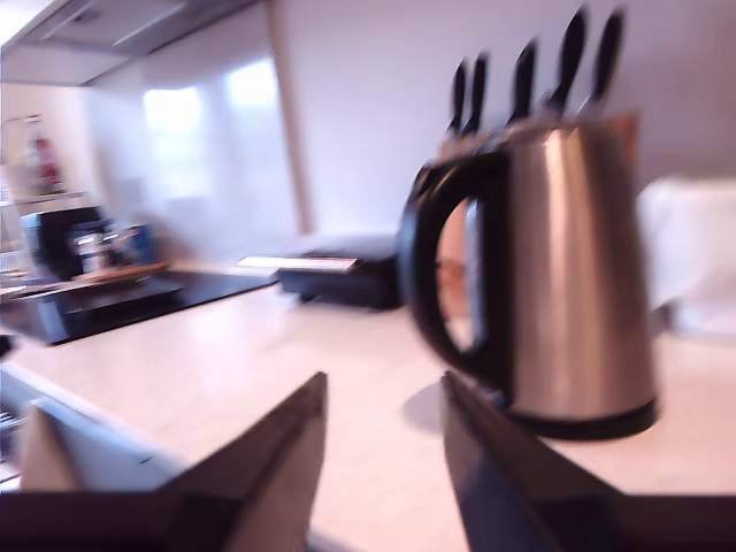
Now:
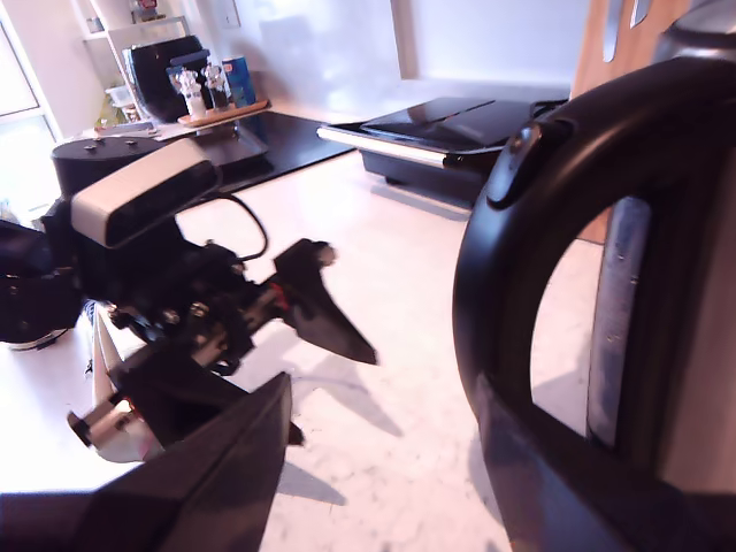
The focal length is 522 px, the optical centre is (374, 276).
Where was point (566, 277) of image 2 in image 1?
hidden
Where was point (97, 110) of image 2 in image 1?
out of view
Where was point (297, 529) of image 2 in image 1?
hidden
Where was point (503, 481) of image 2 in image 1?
on the gripper
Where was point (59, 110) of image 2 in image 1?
out of view
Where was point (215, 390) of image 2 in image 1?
moved
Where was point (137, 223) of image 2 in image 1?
moved
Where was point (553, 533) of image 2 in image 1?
on the gripper
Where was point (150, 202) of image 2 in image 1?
moved
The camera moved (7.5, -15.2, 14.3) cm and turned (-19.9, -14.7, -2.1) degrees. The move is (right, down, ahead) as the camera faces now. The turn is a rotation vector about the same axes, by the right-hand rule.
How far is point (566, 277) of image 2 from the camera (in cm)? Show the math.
In image 1: hidden, so can't triangulate
Estimated depth ≈ 52.1 cm
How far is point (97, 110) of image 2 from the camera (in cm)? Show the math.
In image 1: out of view, so can't triangulate
Estimated depth ≈ 163.3 cm
